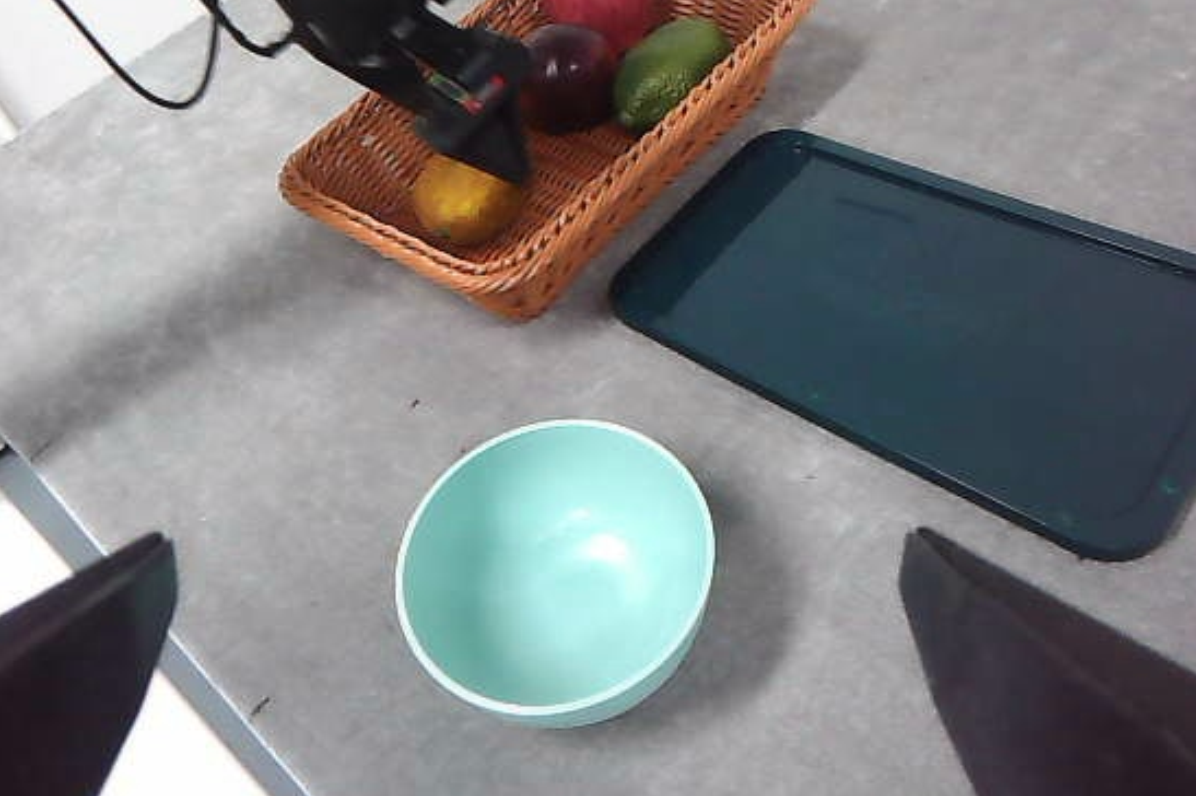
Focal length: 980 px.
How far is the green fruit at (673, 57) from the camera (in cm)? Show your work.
Real size: about 7.3 cm
Edge pixels: (618, 113), (709, 22)
Size in pixels = sqrt((709 - 618)^2 + (113 - 22)^2) = 129 px
Distance from the camera = focal length * real size / size in pixels = 980 * 7.3 / 129 = 55.5 cm
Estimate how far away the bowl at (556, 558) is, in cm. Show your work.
Real size: about 11.9 cm
Edge pixels: (511, 720), (596, 424)
Size in pixels = sqrt((596 - 511)^2 + (720 - 424)^2) = 308 px
Distance from the camera = focal length * real size / size in pixels = 980 * 11.9 / 308 = 37.9 cm
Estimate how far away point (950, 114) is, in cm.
55.0
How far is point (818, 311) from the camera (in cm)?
47.5
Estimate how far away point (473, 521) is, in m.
0.410
